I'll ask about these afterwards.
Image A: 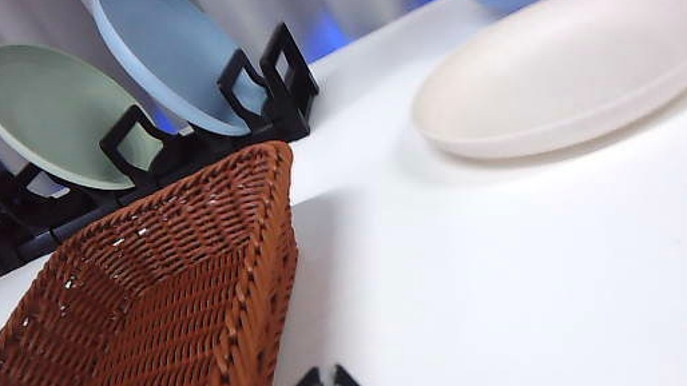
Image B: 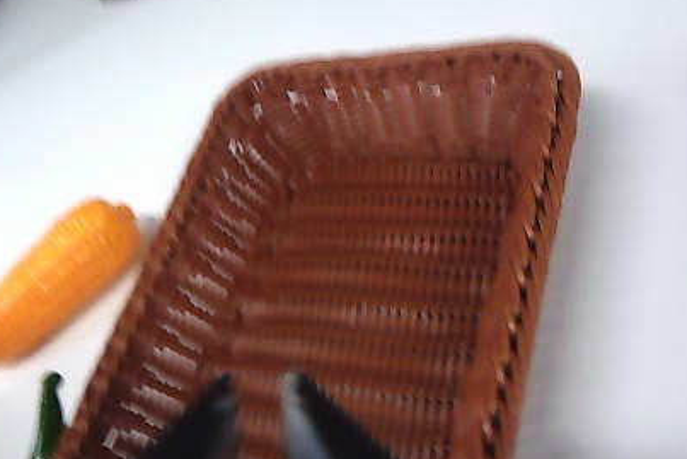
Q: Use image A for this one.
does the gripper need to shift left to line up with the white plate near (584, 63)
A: no
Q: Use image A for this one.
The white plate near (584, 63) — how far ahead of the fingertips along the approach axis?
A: 12.4 inches
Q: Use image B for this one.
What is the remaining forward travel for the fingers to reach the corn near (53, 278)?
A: 11.5 inches
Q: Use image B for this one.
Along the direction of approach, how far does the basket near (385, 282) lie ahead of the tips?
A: 9.5 inches
